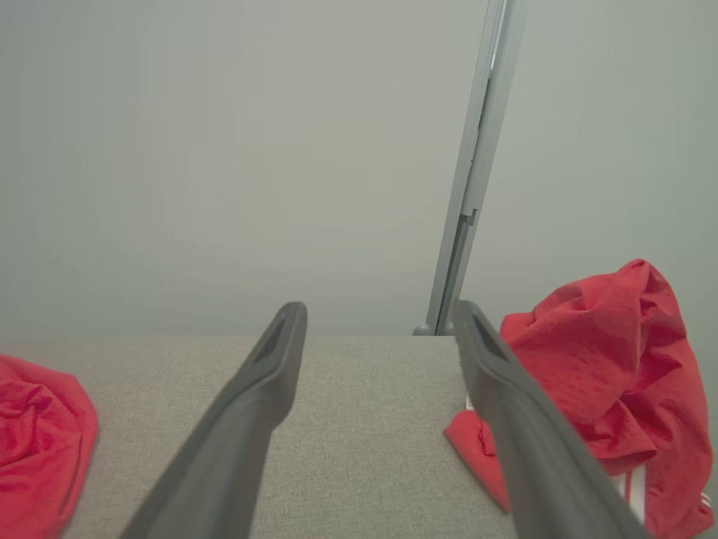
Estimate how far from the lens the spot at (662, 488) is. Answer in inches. Close to 8.8 in.
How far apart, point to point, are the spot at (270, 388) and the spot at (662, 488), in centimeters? I'd say 29.9 cm.
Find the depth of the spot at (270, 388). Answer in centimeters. Approximately 7.9 cm.
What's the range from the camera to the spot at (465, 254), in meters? 0.762 m.
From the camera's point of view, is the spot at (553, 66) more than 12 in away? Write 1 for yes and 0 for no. 1
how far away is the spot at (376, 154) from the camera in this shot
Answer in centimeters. The depth is 66.0 cm.
